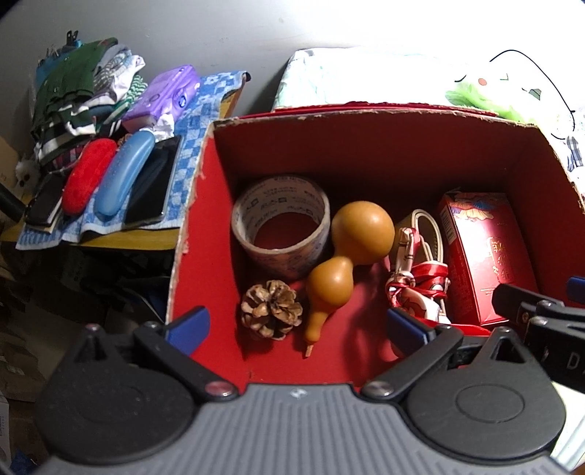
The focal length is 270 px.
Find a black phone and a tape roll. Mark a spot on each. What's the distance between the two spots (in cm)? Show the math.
Black phone: at (151, 188), depth ≈ 35.5 cm
Tape roll: at (273, 197), depth ≈ 26.3 cm
Difference in the image plane ≈ 19.9 cm
Depth difference = 35.5 − 26.3 = 9.2 cm
Total distance = √(difference in the image plane² + depth difference²) = √(19.9² + 9.2²) = 21.9 cm
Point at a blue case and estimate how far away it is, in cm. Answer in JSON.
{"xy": [135, 151], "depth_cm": 34.7}
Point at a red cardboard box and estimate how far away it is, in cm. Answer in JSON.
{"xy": [401, 157], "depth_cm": 21.6}
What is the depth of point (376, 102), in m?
0.18
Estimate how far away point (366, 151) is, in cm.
21.1
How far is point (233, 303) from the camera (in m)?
0.22
